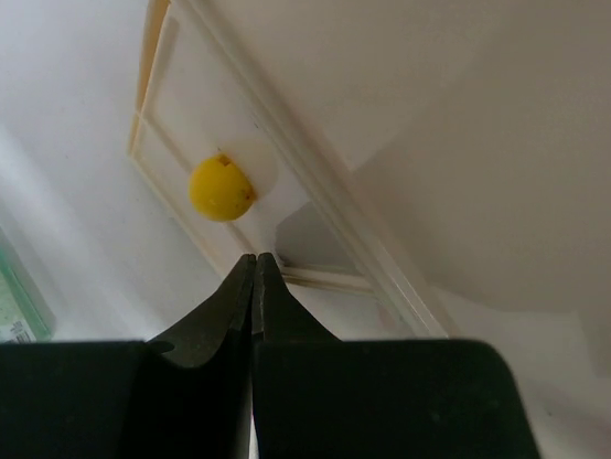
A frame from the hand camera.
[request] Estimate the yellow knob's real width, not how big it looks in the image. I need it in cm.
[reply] 1.9
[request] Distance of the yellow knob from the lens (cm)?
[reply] 11.9
